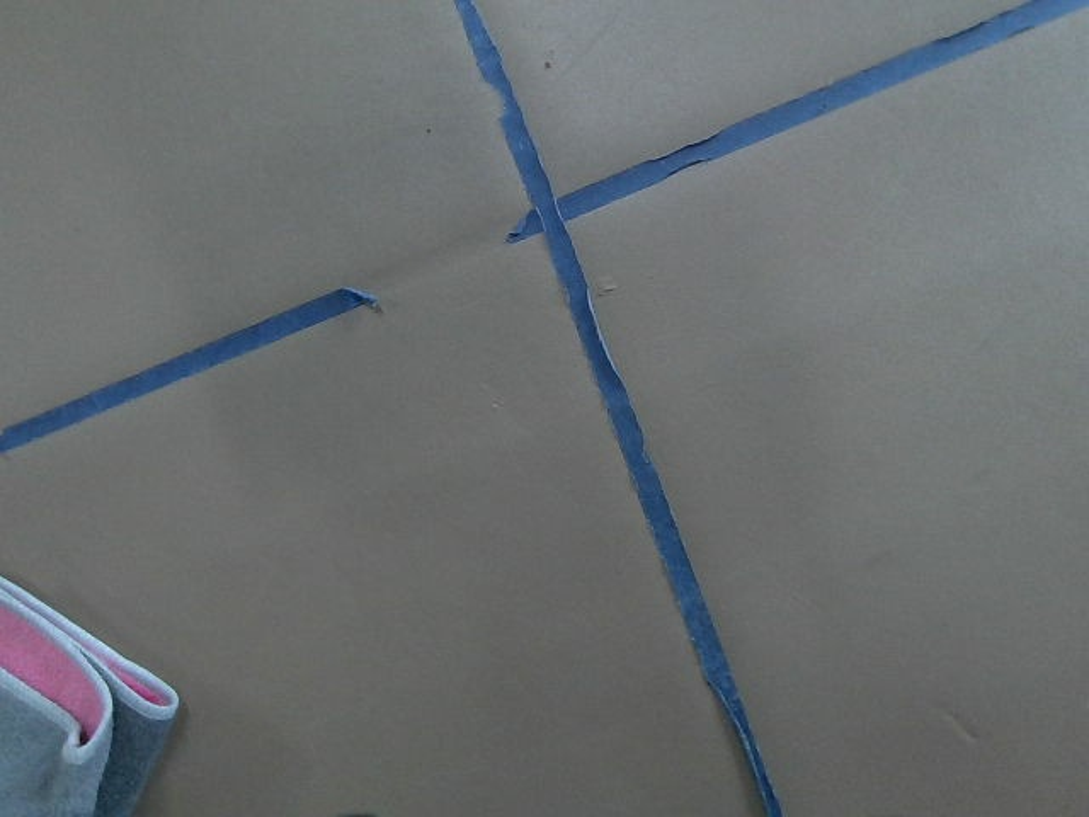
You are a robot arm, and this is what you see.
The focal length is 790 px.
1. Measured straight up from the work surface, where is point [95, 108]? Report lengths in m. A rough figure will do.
~0.00 m
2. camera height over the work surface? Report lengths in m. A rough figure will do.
~0.31 m
